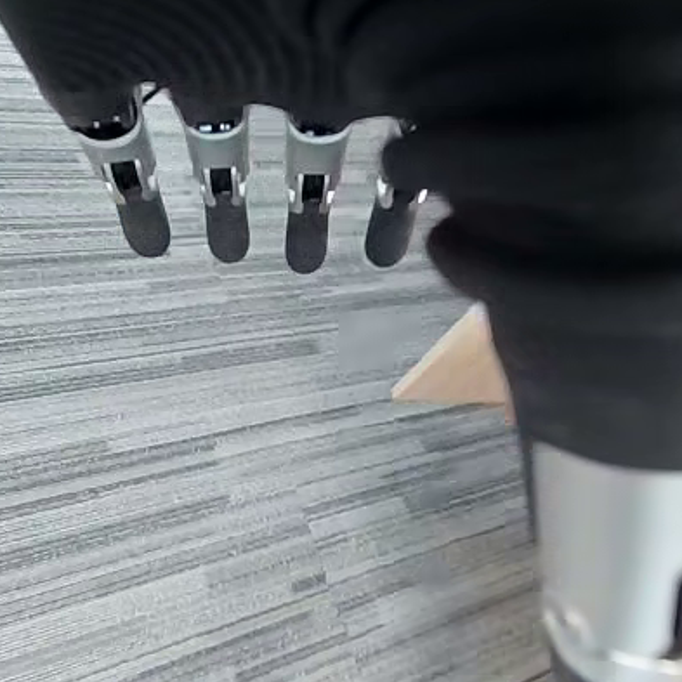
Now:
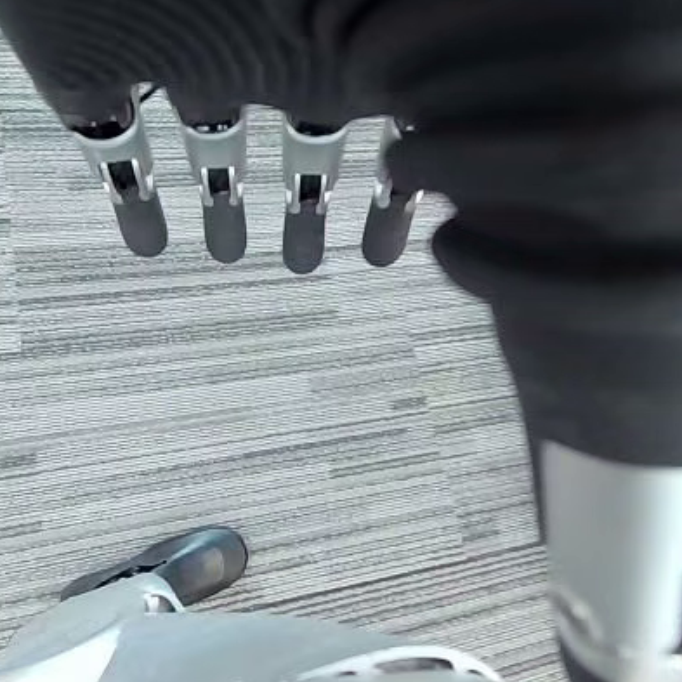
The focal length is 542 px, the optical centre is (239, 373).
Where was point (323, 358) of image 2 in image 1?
[218, 550]
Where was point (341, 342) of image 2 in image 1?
[234, 530]
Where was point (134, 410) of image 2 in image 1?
[13, 644]
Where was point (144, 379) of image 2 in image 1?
[25, 604]
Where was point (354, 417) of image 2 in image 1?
[256, 611]
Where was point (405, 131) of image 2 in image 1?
on the gripper
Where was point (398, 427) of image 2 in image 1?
[302, 615]
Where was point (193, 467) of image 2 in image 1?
out of view
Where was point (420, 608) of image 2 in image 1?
out of view
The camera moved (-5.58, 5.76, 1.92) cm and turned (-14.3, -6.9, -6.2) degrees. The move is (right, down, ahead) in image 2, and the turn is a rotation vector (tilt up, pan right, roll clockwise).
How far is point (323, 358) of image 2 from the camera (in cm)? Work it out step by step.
In image 1: (218, 550)
Lens distortion: small
Without the rotation = (218, 550) rotated by (14.3, 6.9, 6.2) degrees = (272, 409)
Disparity in x = 272 - 323 = -51 px
Pixels from centre = 272 - 239 = 33 px
Depth = (focal length * move right - pixels from centre * move ahead) / disparity = (542 * (-5.58) - 33 * 1.92) / (-51) = (-3024.36 - 63.36) / (-51) = -3087.72 / (-51) = 60.5 cm
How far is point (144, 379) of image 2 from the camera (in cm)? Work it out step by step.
In image 1: (25, 604)
Lens distortion: small
Without the rotation = (25, 604) rotated by (14.3, 6.9, 6.2) degrees = (94, 433)
Disparity in y = 433 - 379 = 54 px
Pixels from centre = 433 - 373 = 60 px
Depth = (focal length * move down - pixels from centre * move ahead) / disparity = (542 * 5.76 - 60 * 1.92) / 54 = (3121.92 - 115.2) / 54 = 3006.72 / 54 = 55.7 cm
